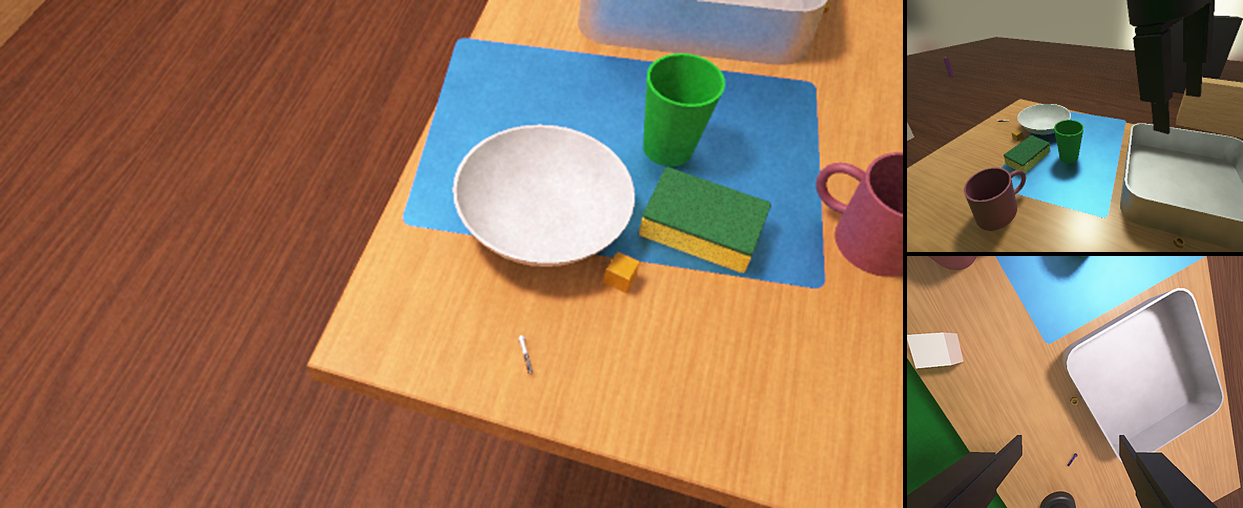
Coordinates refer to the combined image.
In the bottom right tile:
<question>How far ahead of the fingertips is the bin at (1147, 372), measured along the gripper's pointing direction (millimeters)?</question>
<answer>303 mm</answer>
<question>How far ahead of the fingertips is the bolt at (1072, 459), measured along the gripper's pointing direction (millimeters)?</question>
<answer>298 mm</answer>
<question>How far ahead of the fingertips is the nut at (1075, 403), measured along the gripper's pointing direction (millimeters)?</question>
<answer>275 mm</answer>
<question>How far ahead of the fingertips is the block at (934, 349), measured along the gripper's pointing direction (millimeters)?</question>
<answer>157 mm</answer>
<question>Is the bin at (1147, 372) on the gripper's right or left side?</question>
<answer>right</answer>
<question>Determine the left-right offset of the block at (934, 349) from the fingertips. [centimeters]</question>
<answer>left 22.8 cm</answer>
